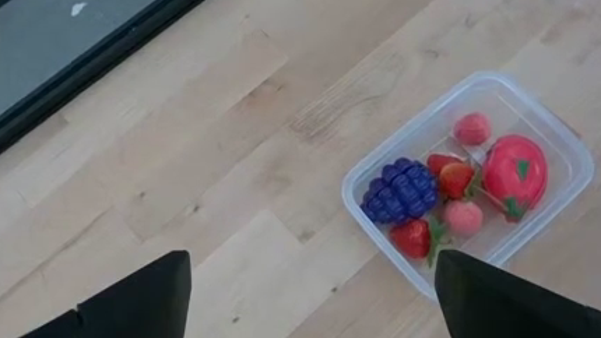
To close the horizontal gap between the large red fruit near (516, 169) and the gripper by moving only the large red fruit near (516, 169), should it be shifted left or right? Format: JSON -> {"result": "left"}
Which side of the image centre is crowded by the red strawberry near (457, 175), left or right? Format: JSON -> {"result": "right"}
